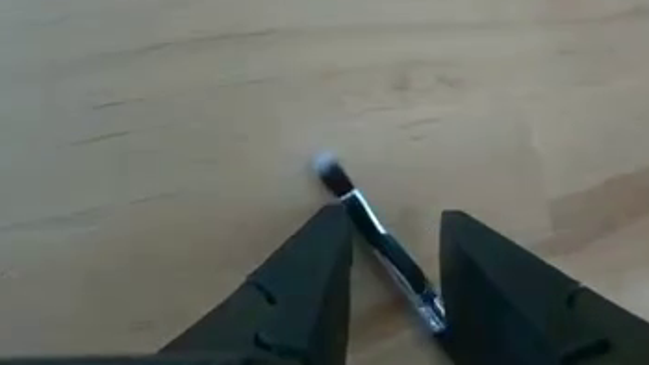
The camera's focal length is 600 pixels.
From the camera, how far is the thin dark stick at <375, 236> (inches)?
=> 4.4in.
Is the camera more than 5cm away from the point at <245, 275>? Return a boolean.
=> True
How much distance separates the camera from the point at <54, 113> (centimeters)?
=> 9.9cm.
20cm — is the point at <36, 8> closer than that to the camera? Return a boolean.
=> True
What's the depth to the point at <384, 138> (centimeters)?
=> 11.2cm.
